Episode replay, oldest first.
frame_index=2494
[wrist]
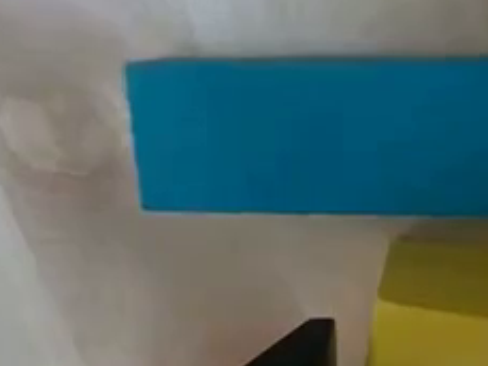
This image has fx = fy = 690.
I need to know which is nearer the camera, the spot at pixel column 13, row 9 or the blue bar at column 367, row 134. That would be the blue bar at column 367, row 134.
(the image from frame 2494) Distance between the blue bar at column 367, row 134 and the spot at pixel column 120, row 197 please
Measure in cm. My estimate is 5.0 centimeters.
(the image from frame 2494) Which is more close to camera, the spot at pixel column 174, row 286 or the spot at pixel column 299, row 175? The spot at pixel column 299, row 175 is nearer the lens.
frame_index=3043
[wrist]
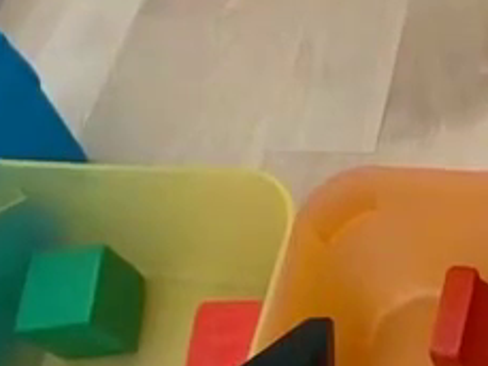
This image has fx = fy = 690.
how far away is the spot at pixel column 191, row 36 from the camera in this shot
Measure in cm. 35.1 centimeters from the camera.
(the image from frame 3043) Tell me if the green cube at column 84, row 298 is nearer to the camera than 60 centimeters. yes
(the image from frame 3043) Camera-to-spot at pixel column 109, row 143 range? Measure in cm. Roughly 32.9 centimeters from the viewpoint.
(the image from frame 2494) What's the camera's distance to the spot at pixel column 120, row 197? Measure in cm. The depth is 13.6 centimeters.
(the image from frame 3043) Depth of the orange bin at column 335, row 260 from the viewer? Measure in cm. It's about 20.2 centimeters away.
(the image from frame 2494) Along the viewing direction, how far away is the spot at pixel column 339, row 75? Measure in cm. Depth: 11.2 centimeters.
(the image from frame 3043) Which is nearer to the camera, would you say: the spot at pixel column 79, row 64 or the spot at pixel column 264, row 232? That would be the spot at pixel column 264, row 232.
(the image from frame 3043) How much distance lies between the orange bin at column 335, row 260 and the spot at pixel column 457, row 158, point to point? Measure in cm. They're about 8.3 centimeters apart.
